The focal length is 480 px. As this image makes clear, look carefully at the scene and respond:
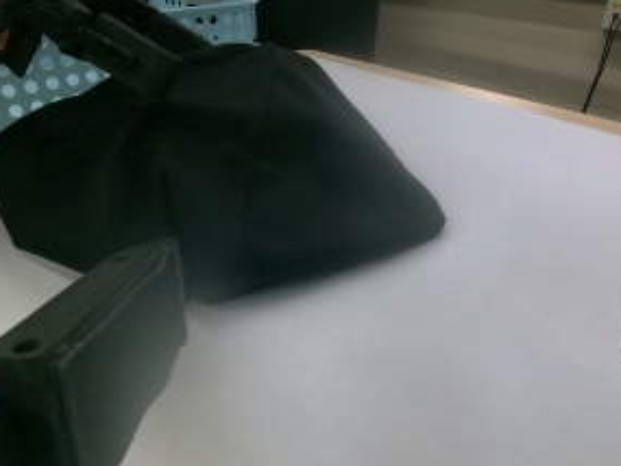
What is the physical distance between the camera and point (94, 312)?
0.228 ft

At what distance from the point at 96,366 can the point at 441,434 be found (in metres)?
0.130

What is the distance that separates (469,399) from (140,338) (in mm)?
134

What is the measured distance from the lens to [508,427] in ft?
0.525

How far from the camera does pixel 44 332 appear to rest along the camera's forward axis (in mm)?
65

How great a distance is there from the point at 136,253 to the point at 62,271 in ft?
0.630

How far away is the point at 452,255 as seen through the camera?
244 mm

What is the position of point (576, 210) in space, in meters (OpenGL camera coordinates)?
(0.164, 0.014, -0.274)

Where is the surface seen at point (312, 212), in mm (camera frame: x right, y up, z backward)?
(2, 10, -238)

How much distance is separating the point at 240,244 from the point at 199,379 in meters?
0.061

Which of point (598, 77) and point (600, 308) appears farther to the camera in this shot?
point (598, 77)

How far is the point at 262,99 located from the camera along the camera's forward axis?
240 millimetres

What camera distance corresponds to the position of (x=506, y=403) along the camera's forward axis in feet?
0.550

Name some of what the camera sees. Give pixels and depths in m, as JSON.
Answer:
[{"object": "cloth", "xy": [221, 168], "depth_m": 0.232}]

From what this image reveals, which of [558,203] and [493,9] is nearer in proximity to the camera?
[558,203]

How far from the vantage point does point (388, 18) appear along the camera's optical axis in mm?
1643

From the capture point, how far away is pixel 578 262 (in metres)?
0.232

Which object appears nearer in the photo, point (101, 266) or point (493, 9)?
point (101, 266)
